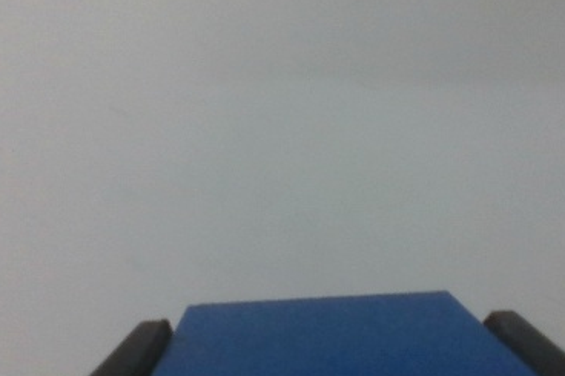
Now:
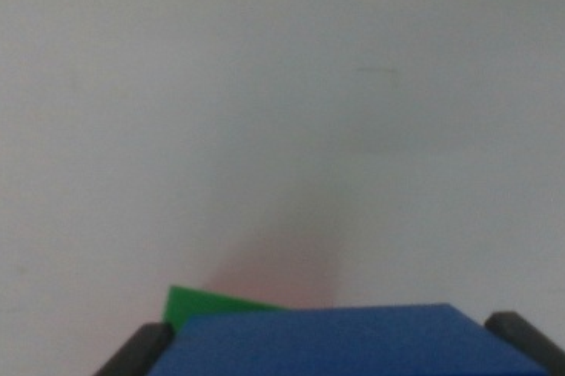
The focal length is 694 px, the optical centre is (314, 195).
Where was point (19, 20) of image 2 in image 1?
[557, 136]
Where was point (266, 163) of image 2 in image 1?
out of view
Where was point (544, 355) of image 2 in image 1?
on the gripper
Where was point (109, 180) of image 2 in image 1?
out of view
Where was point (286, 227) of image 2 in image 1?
out of view
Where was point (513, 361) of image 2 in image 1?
on the gripper
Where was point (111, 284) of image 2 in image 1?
out of view
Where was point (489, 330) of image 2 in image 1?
on the gripper
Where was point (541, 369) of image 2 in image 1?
on the gripper
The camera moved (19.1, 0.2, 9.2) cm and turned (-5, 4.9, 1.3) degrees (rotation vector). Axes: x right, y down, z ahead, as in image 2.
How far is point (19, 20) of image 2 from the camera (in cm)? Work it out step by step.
Match in image 1: (557, 136)
Lens distortion: small
With the camera's turn undone = (557, 136) rotated by (5, -4.9, -1.3) degrees = (492, 72)
Shift in x = 492 - 19 = 473 px
Pixels from centre = 492 - 314 = 178 px
Depth = (focal length · move right - pixels from centre · move ahead) / shift = (694 · 19.1 - 178 · 9.2) / 473 = (13255.4 - 1637.6) / 473 = 11617.8 / 473 = 24.6 cm
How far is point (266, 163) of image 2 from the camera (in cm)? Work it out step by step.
Match in image 1: out of view, so can't triangulate
Depth by eye ≈ 25.8 cm
